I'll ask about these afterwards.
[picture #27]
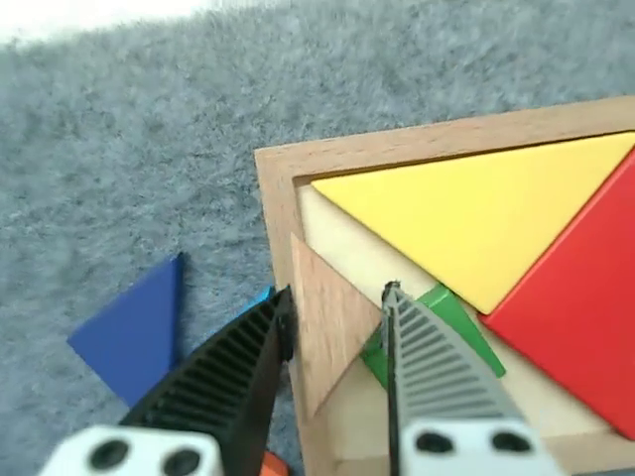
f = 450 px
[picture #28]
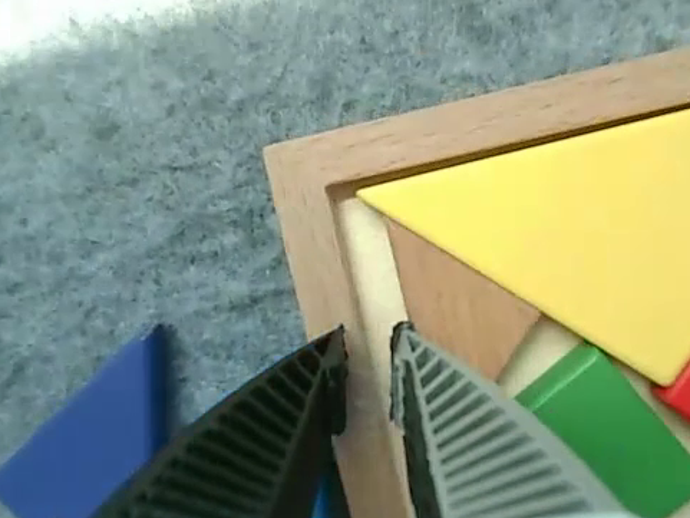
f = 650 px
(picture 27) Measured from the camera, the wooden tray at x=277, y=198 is 13.6 cm away.
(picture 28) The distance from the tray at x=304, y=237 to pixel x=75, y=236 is 4.9 cm.
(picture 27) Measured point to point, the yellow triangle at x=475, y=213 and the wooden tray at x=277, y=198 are 6.0 cm apart.
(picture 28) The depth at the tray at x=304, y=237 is 12.3 cm.
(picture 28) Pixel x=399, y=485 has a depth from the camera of 13.0 cm.
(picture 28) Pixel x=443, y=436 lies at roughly 9.5 cm from the camera.
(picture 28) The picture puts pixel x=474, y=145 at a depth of 11.7 cm.
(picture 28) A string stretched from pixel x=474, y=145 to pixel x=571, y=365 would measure 4.5 cm.
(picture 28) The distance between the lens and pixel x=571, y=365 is 12.1 cm.
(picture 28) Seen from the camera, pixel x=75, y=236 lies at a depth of 13.5 cm.
